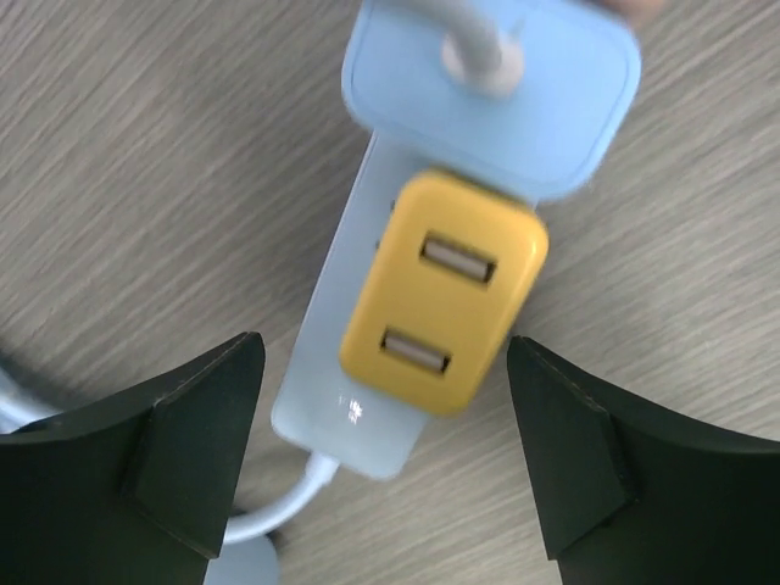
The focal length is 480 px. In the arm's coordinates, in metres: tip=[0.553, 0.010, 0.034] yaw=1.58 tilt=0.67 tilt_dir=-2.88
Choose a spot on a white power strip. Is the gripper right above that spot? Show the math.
White power strip: pixel (326, 413)
Spot straight below the gripper: (391, 336)
Offset right in the picture ~ -0.013 m
Offset up in the picture ~ -0.014 m
Picture right, in the arm's axes = (cos(yaw), sin(yaw)) = (cos(1.58), sin(1.58)) = (-0.009, 1.000)
Picture up, in the arm's axes = (-sin(yaw), cos(yaw)) = (-1.000, -0.009)
Move = offset right * picture right + offset up * picture up = -0.013 * (-0.009, 1.000) + (-0.014) * (-1.000, -0.009) = (0.014, -0.013) m
Target = tip + move = (0.553, 0.010) + (0.014, -0.013) = (0.567, -0.003) m
Distance to move = sqrt(0.014**2 + (-0.013)**2) = 0.019 m
Lined up (within 0.02 m)? 0.019 < 0.02, so yes
